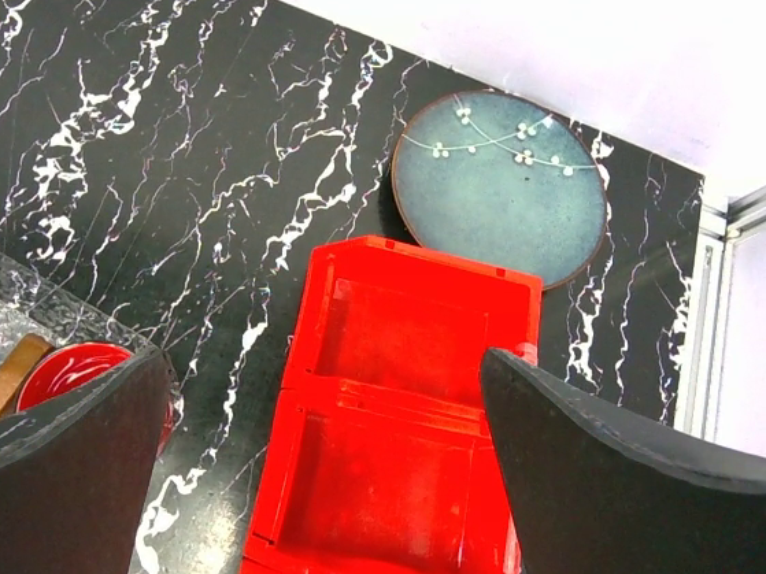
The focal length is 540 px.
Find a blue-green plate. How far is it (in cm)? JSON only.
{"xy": [499, 186], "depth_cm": 52.4}
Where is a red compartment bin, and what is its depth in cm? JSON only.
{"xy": [410, 413], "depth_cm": 37.2}
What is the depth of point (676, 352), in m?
0.508
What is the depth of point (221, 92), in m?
0.519
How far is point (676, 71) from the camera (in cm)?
48.5
